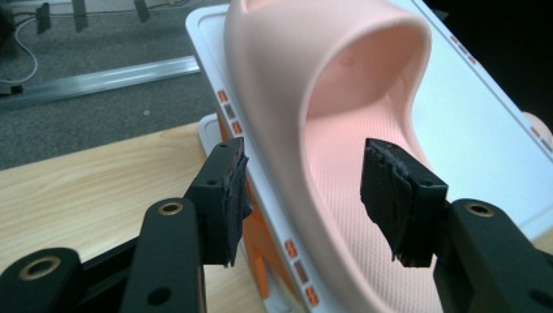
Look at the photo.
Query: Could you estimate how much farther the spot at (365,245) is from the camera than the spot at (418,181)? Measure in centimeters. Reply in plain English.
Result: The extra depth of the spot at (365,245) over the spot at (418,181) is 8.8 cm.
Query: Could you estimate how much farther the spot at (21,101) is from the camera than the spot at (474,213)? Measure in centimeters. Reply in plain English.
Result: The extra depth of the spot at (21,101) over the spot at (474,213) is 93.2 cm.
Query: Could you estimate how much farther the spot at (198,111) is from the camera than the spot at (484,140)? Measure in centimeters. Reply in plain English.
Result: The extra depth of the spot at (198,111) over the spot at (484,140) is 89.4 cm.
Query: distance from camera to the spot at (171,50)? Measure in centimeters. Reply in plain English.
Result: Looking through the camera, the spot at (171,50) is about 122.3 cm away.
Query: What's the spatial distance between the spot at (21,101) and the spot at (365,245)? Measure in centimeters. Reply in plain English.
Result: Straight-line distance, the spot at (21,101) to the spot at (365,245): 129.8 cm.
